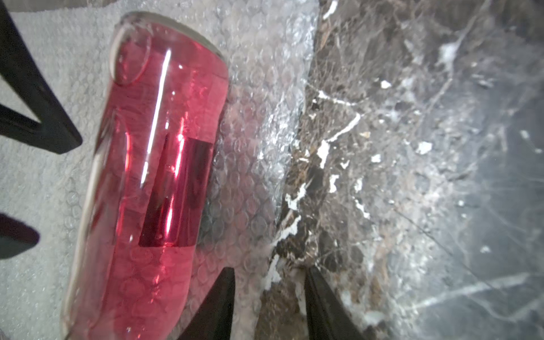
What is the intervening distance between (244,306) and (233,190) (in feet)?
0.20

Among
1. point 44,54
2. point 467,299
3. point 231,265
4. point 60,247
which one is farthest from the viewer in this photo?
point 44,54

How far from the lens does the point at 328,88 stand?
0.332ft

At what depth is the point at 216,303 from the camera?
71mm

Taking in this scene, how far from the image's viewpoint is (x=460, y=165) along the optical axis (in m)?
0.08

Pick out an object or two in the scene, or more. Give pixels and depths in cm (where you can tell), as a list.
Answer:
- bottle [153, 176]
- wrap [258, 118]: 11.3 cm

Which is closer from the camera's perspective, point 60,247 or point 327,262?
point 327,262

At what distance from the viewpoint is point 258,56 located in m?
0.12

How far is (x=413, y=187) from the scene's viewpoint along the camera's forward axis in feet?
0.28

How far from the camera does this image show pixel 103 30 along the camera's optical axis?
6.66 inches

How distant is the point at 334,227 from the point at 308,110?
59 mm

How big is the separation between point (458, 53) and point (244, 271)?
14.5 centimetres

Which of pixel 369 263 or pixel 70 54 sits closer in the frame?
pixel 369 263

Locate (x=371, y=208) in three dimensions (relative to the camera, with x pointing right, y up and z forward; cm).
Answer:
(4.9, -1.7, 9.1)

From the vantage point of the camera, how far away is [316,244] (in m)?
0.10

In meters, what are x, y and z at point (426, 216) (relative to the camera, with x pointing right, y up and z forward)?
(0.069, -0.020, 0.084)

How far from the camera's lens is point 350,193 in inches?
3.73

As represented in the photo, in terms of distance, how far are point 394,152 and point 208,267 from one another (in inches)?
4.71
